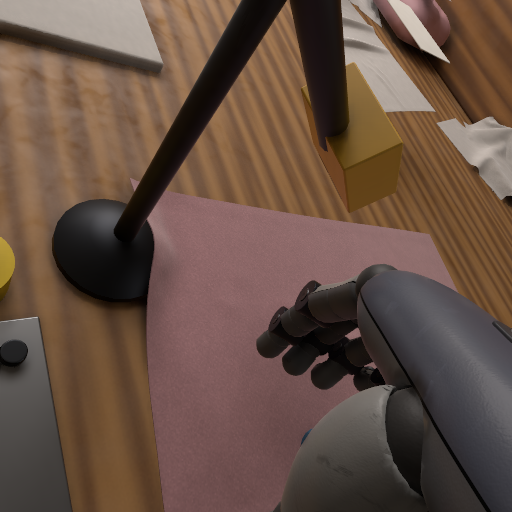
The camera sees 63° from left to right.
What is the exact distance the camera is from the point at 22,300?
0.334 meters

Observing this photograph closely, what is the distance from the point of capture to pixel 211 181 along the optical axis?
1.732 feet

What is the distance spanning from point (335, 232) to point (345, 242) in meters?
0.021

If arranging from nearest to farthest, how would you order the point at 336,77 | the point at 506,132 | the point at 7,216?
the point at 336,77, the point at 7,216, the point at 506,132

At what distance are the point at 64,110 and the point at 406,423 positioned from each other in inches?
18.92

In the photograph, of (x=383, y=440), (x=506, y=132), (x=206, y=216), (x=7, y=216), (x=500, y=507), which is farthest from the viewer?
(x=506, y=132)

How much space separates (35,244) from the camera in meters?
0.363

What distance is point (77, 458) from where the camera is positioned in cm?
30.1

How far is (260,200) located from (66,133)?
0.806 feet

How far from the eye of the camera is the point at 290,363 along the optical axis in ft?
0.687

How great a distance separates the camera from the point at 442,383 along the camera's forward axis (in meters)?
0.086

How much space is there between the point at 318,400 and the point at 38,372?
27.4 centimetres

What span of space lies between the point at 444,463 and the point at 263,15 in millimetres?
218

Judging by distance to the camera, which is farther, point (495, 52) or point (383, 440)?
point (495, 52)

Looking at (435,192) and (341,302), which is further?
(435,192)

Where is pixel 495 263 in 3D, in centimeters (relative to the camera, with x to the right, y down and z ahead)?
(51.0, 1.6, 88.8)

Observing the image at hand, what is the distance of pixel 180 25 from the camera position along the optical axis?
2.215 ft

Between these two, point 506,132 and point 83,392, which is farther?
point 506,132

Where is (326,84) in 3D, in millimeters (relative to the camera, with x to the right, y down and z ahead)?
(47, -114, 277)

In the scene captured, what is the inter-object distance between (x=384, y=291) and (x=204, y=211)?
1.280 feet

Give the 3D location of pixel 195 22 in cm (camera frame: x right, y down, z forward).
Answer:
(-10.2, -39.5, 70.6)

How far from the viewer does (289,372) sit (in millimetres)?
211

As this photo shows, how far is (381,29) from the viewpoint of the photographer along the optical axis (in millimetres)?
1324
